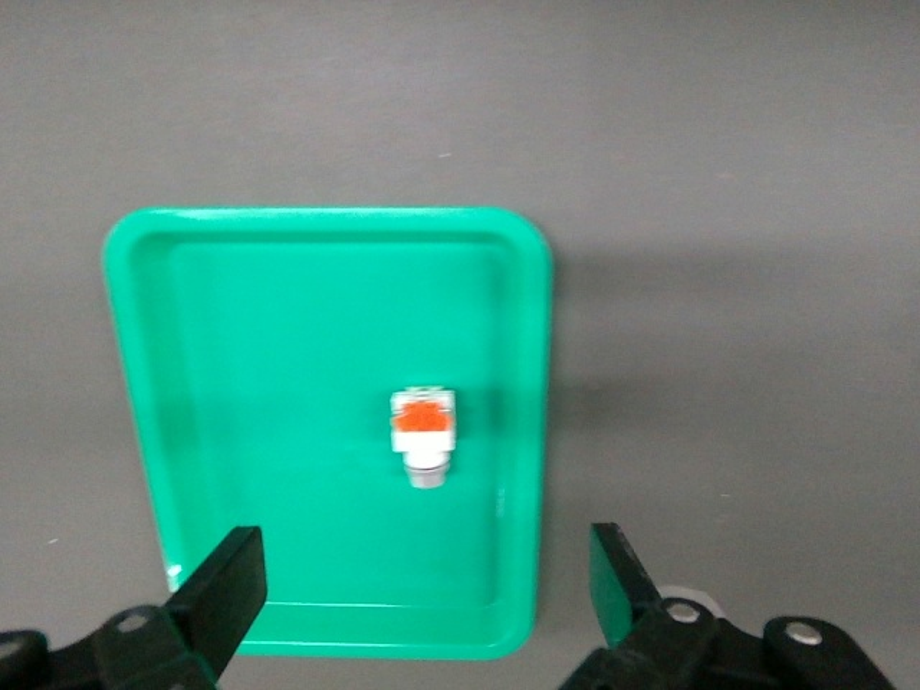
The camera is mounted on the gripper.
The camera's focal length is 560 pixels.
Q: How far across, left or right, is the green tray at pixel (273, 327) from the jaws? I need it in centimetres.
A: left: 11.5
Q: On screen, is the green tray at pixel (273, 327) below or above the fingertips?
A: above
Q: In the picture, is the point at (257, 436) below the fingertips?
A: no
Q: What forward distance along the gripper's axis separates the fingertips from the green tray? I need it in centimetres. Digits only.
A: 20.5
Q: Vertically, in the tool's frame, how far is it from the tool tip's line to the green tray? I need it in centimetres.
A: up: 6.0
